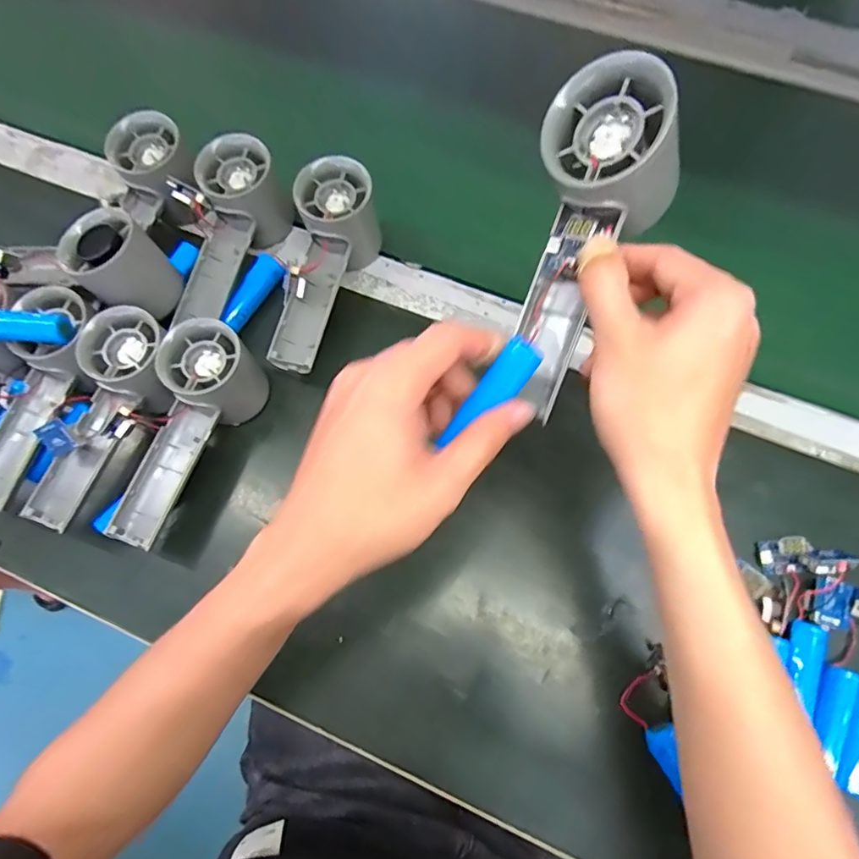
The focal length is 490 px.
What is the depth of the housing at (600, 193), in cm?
24.3
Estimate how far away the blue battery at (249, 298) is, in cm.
39.0
